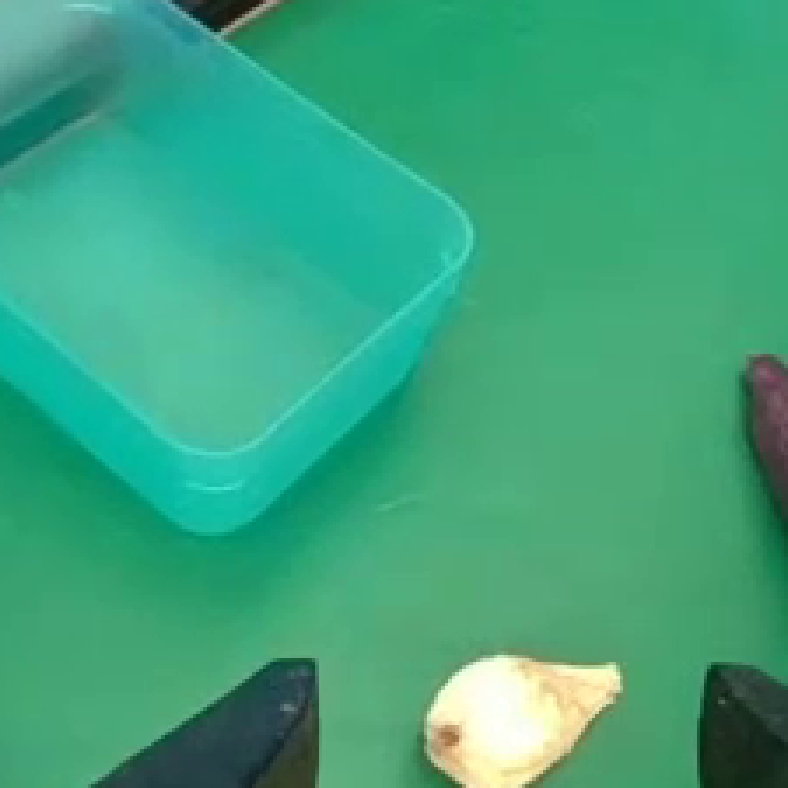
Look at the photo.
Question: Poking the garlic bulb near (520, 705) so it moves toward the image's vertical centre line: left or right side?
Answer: Right.

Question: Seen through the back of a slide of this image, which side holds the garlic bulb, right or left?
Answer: Left.

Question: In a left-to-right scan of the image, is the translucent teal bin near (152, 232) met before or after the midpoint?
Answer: Before.

